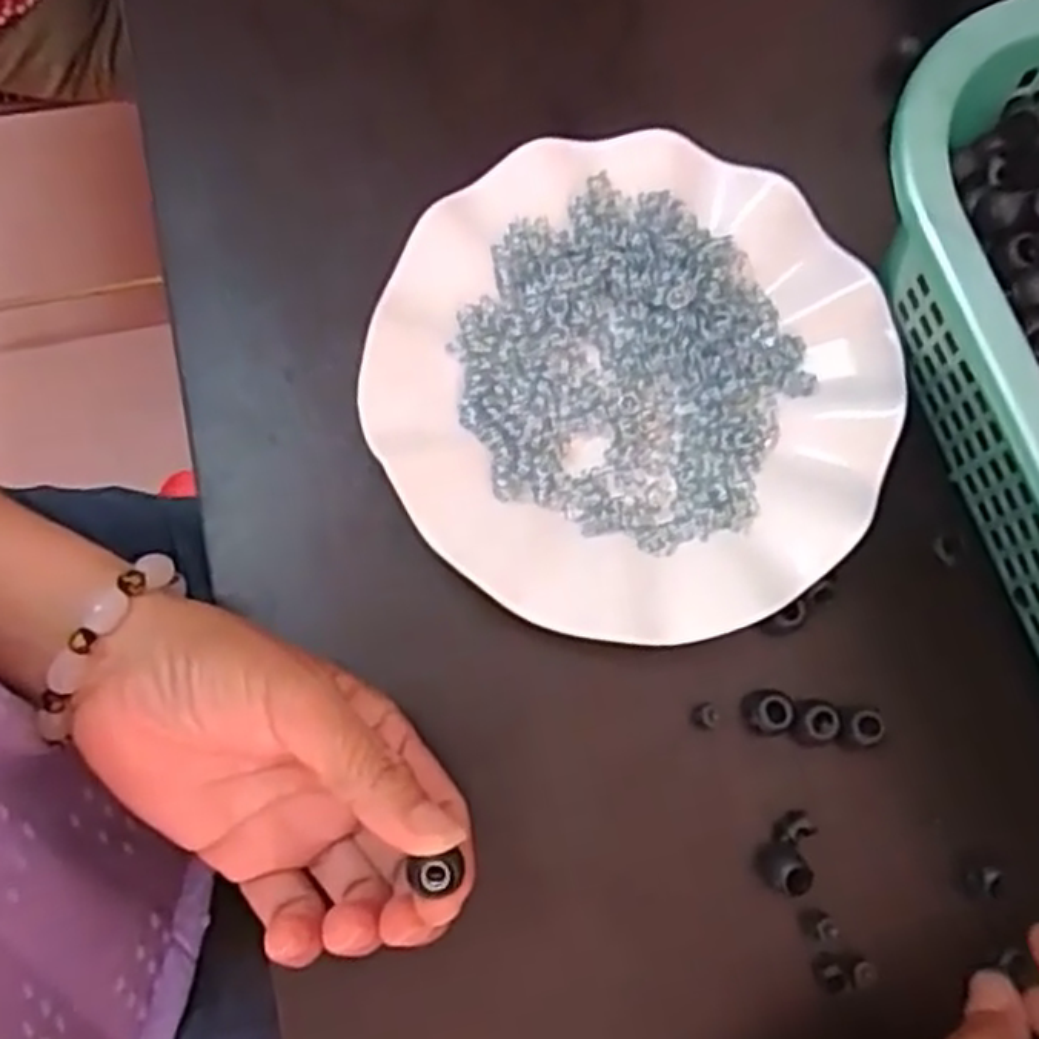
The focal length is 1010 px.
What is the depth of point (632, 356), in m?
0.348
